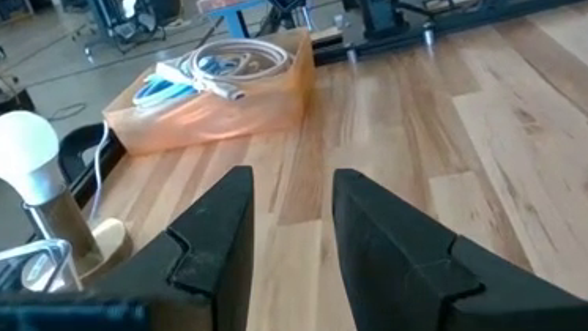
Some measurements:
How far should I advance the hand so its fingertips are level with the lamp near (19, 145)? 10.9 inches.
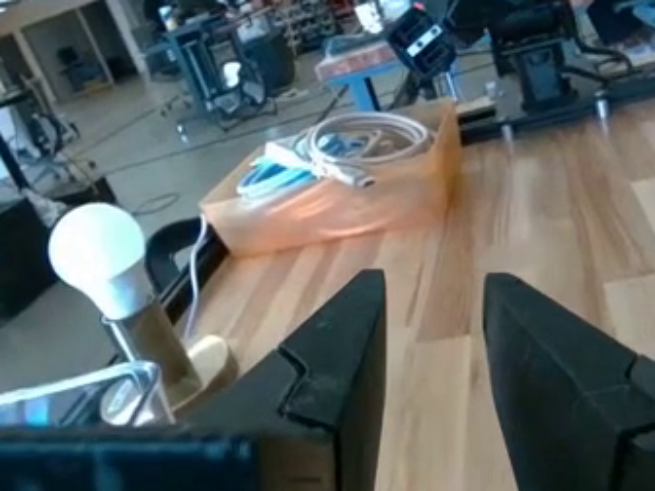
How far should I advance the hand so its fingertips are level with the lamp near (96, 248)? 10.9 inches.
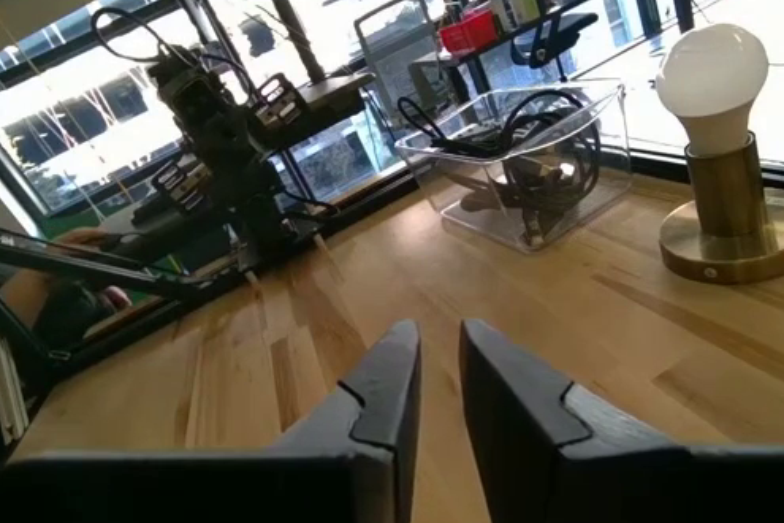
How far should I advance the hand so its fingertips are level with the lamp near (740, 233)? 8.9 inches.
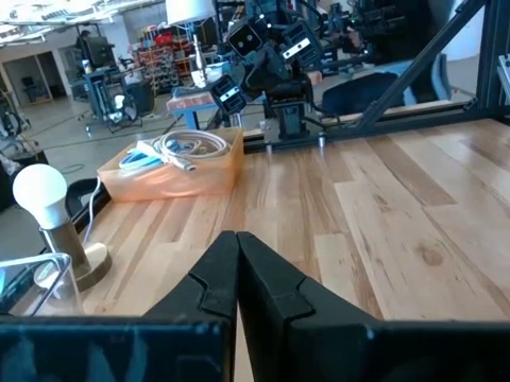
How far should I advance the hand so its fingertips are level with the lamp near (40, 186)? 11.1 inches.
